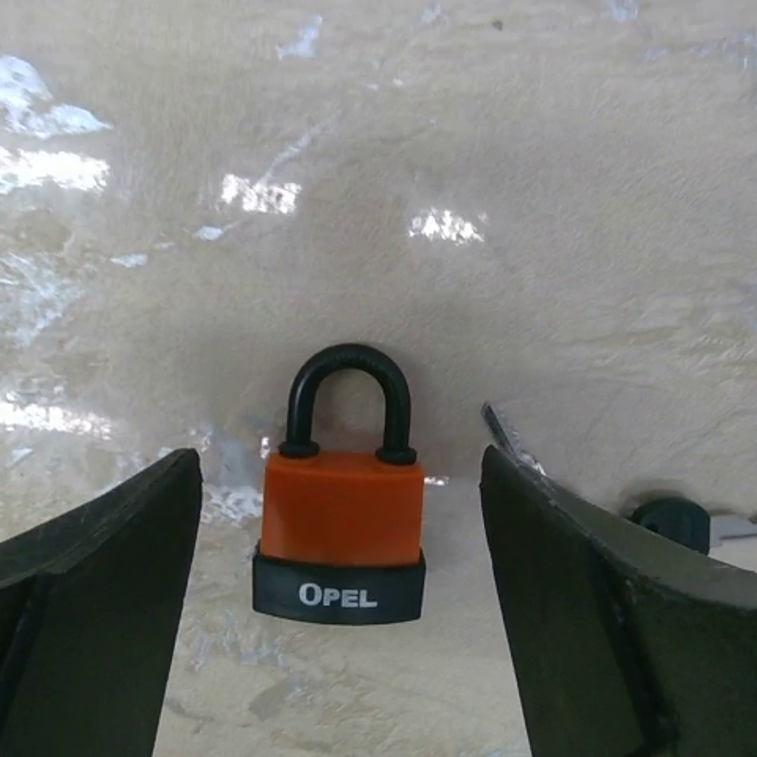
The distance between the camera and the orange padlock seen at x=338, y=560 comes out to 0.16 m.
